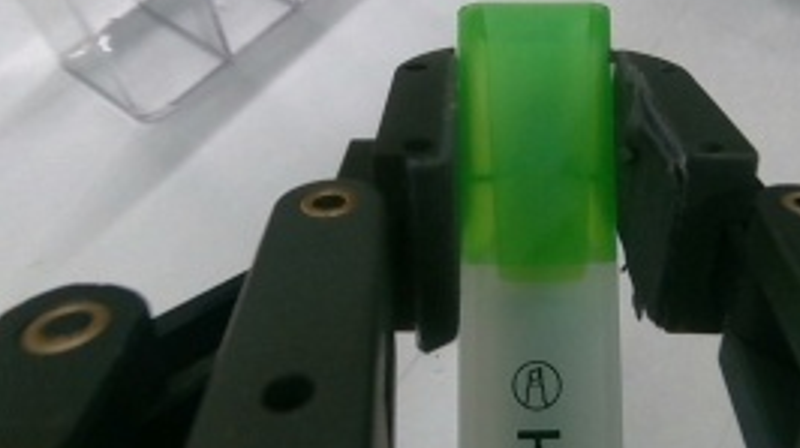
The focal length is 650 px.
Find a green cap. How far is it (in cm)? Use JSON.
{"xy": [536, 88], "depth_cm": 10.1}
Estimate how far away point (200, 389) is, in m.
0.067
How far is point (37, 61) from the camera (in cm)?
27.2
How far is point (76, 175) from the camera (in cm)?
24.0
